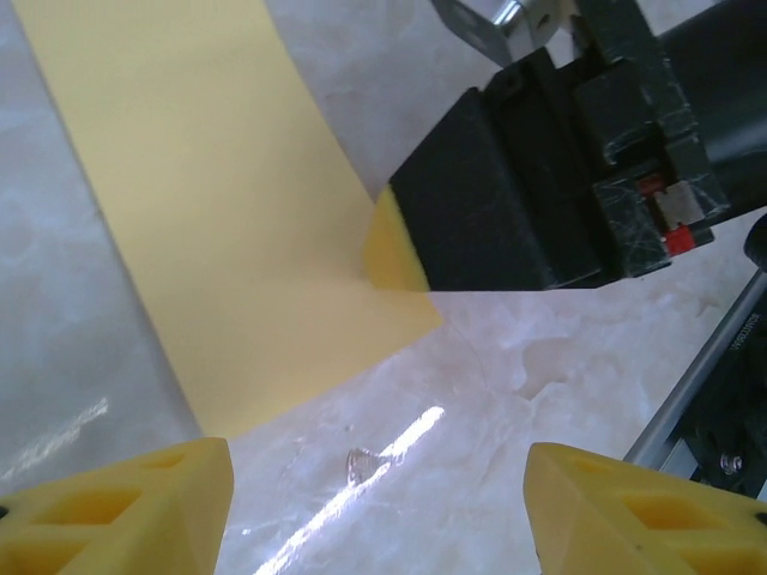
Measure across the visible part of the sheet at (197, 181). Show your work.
Physical size ≈ 10.0 cm
Edges: (109, 226), (323, 119)
Apparent size = √((323 − 109)² + (226 − 119)²) = 239 px
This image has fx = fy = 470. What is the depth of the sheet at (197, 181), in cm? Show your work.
Depth = focal length × physical size / apparent size = 470 × 10.0 / 239 = 19.7 cm
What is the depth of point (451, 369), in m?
0.221
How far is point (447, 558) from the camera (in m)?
0.206
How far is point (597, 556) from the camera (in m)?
0.066
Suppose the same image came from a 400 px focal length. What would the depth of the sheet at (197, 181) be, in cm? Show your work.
Depth = focal length × physical size / apparent size = 400 × 10.0 / 239 = 16.7 cm
